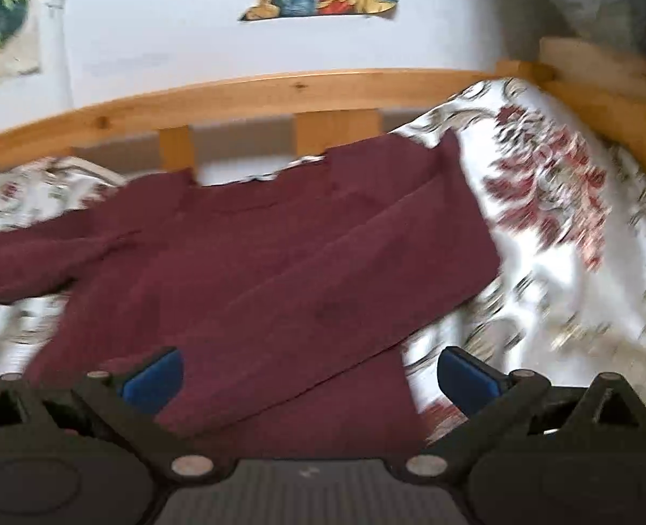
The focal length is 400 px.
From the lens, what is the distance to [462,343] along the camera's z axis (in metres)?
0.283

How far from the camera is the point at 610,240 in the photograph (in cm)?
30.2

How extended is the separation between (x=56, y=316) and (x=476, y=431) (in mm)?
404

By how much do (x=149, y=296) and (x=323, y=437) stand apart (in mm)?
206

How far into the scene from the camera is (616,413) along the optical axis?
0.224 ft

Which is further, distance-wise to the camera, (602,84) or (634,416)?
(602,84)

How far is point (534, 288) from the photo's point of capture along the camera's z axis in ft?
0.902

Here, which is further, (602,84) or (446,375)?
(602,84)

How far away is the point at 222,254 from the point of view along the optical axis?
371 mm

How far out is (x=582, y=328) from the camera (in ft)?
0.825

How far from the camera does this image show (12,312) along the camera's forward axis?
336 mm

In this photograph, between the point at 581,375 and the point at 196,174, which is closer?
the point at 581,375

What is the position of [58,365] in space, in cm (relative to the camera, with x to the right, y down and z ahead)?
(-22.2, 8.8, 27.8)

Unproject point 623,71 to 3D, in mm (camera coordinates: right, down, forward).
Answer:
(357, -222, 334)

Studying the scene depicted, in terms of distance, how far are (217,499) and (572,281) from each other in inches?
12.06

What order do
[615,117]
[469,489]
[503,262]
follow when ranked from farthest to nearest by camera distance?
[615,117]
[503,262]
[469,489]

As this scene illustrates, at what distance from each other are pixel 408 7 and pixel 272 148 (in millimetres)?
299

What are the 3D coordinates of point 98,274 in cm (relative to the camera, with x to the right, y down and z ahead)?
(-23.1, 1.3, 36.8)

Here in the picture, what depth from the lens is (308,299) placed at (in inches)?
12.33

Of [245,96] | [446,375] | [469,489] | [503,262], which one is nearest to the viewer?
[469,489]

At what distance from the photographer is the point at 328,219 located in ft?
1.220

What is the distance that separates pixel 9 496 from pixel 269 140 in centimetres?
54.3

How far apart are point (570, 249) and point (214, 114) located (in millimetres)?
446
